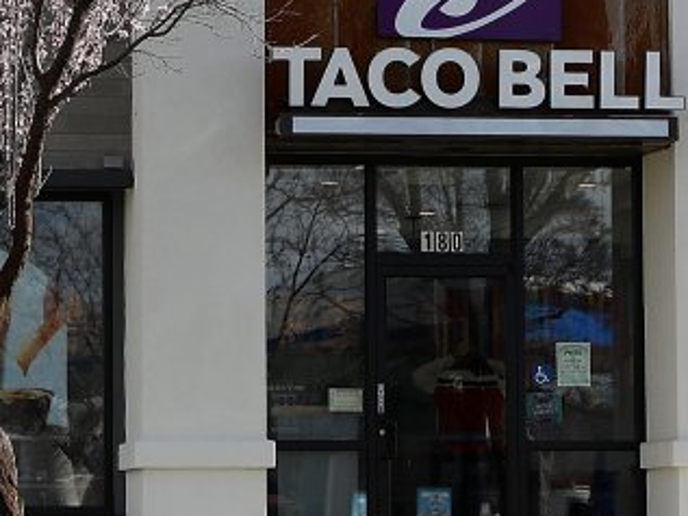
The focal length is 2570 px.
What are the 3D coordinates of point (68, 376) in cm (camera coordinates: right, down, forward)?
(-211, 91, 1961)

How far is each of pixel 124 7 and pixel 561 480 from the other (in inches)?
197

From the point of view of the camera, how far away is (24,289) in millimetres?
19650

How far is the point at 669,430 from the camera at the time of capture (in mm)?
19423

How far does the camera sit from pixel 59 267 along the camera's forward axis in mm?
19765

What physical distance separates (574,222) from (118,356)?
3687mm

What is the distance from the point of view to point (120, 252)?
19.7 m

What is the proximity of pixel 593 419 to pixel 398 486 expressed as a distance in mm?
1653

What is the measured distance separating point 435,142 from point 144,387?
283cm

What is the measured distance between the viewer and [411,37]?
62.6 feet

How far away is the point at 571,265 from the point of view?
20.0 m

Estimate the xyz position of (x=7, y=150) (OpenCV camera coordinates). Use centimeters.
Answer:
(-230, -74, 1749)

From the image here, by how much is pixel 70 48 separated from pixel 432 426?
17.0 feet

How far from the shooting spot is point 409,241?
64.7 feet

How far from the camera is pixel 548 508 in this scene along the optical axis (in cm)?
1967

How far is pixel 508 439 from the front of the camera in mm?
19599

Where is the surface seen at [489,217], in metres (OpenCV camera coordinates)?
(1.11, -0.31, 19.91)

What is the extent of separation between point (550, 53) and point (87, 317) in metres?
4.04
